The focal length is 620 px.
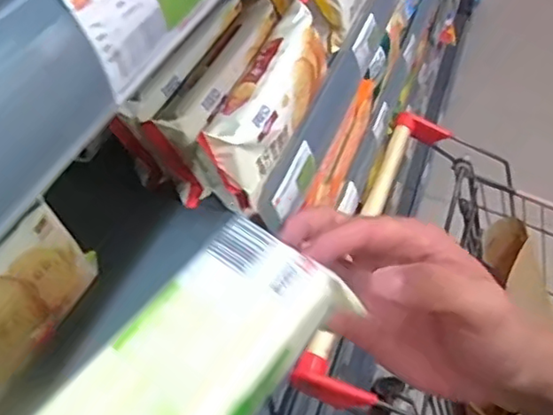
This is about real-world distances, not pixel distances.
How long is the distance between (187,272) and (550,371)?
0.651 feet

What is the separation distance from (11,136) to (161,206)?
0.262 meters

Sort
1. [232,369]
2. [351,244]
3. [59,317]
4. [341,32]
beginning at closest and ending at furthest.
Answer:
[232,369] < [351,244] < [59,317] < [341,32]

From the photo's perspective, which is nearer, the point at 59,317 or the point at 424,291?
the point at 424,291

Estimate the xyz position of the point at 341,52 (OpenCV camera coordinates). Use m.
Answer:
(0.065, -0.157, 0.630)

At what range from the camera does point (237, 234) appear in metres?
0.288

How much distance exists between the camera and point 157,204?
0.479 metres

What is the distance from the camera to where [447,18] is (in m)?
1.850

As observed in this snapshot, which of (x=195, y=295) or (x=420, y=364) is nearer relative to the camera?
(x=195, y=295)

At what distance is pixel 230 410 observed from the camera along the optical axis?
24.9cm

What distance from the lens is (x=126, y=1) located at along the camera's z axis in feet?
0.691

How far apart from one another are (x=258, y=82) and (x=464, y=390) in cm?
26.2

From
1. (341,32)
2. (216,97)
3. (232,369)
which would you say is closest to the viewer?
(232,369)

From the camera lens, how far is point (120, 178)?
48.8 centimetres

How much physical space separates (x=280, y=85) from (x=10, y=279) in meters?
0.241

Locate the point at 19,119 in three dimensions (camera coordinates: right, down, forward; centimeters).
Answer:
(-9.1, -3.1, 21.8)

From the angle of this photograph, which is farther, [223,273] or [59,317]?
[59,317]

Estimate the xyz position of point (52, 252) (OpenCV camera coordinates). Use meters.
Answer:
(-0.140, 0.028, 0.385)

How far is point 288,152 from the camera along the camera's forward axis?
494 millimetres

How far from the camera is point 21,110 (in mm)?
217

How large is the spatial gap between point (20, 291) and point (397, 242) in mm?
217

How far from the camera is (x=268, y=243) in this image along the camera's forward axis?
0.289 metres

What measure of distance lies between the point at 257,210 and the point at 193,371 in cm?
22.2
